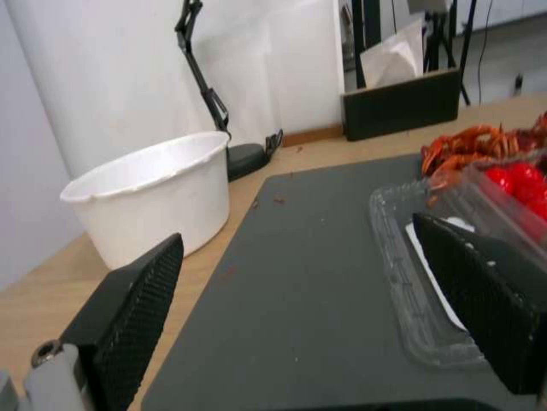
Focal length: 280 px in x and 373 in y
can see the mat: yes
